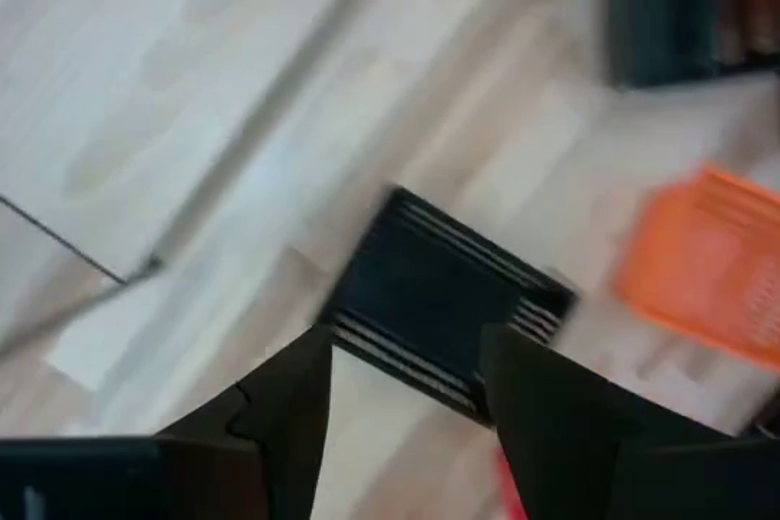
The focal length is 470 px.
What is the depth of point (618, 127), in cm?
36.0
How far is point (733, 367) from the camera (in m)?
0.389
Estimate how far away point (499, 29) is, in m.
0.346
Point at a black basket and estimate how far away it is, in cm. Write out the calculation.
Pixel: (445, 302)
Endpoints: (402, 380), (486, 240)
Apparent size = √((486 − 402)² + (380 − 240)²) = 163 px
True size ≈ 11.8 cm
Distance from the camera = focal length × true size / apparent size = 470 × 11.8 / 163 = 34.0 cm
